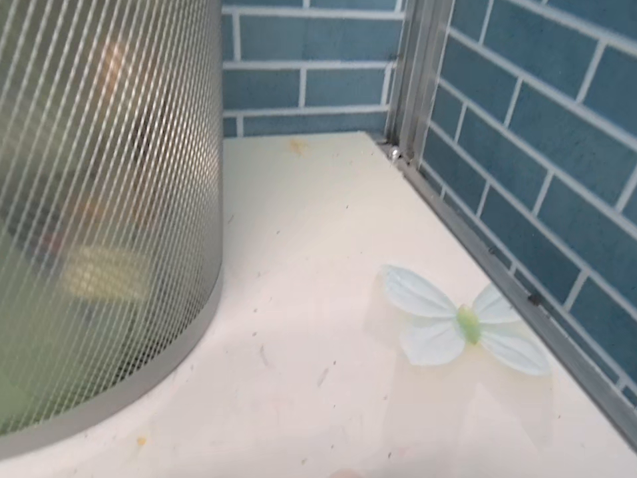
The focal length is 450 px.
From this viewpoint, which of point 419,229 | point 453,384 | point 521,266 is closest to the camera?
point 453,384

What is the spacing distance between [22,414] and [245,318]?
11.5 centimetres

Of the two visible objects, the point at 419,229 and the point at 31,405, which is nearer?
the point at 31,405

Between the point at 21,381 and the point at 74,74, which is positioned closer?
the point at 74,74

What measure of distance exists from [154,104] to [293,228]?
0.182 meters

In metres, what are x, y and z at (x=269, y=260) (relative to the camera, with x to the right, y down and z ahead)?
(-0.032, 0.016, 0.304)

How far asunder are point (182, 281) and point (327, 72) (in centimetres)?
33.2

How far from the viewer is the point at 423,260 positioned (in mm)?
318

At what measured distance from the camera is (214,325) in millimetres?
252

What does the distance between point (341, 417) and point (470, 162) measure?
31.3 centimetres

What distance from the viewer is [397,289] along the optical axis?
291 millimetres

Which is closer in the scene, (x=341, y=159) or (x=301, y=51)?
(x=341, y=159)

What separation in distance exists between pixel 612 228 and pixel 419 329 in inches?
6.10

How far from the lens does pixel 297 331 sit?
0.831 feet

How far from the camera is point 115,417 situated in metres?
0.201

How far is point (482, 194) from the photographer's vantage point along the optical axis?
43.2 cm

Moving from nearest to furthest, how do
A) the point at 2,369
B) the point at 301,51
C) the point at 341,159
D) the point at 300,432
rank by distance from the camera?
1. the point at 2,369
2. the point at 300,432
3. the point at 341,159
4. the point at 301,51

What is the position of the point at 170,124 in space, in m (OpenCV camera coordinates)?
(-0.052, -0.037, 0.170)

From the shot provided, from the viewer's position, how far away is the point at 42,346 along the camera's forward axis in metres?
0.165

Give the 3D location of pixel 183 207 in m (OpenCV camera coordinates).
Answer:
(-0.055, -0.011, 0.192)

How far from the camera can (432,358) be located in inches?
9.66

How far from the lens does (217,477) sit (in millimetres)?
182

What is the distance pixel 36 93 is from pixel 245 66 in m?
0.347
